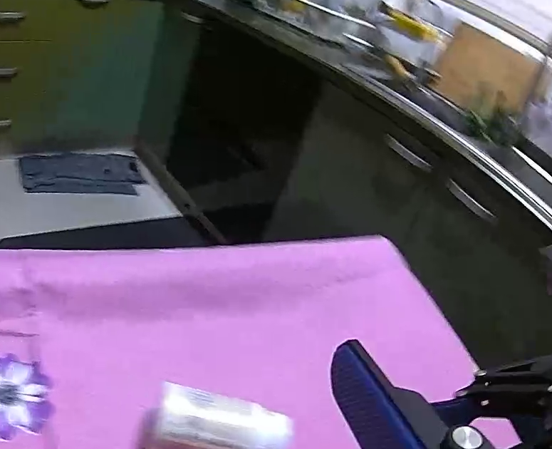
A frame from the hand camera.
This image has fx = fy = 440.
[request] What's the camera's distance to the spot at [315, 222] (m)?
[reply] Approx. 1.214 m.
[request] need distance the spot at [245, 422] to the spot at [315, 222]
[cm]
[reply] Approx. 98.1 cm.
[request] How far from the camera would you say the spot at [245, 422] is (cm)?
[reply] Approx. 25.0 cm.
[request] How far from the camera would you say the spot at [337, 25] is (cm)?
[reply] Approx. 139.5 cm.
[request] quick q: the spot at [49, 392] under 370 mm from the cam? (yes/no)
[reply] Yes.
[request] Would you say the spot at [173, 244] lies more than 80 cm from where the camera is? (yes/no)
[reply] Yes.
